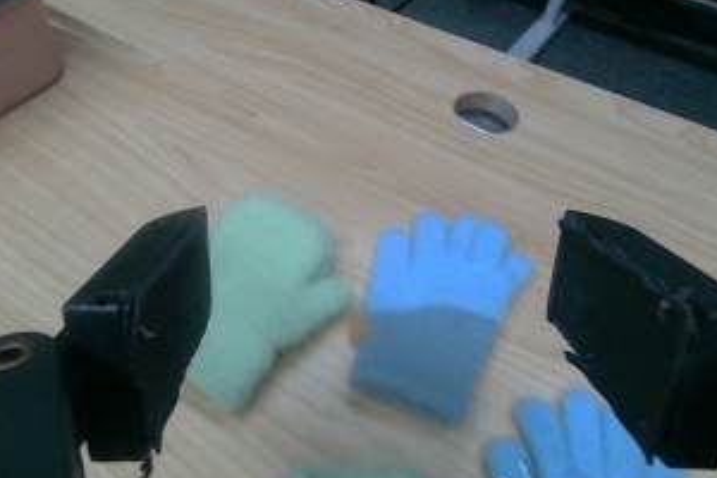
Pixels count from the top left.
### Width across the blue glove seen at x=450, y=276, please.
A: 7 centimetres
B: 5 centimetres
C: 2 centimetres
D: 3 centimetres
A

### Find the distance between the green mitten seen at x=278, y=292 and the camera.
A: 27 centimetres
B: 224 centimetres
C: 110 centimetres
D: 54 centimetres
A

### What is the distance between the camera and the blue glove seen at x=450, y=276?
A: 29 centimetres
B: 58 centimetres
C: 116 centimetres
A

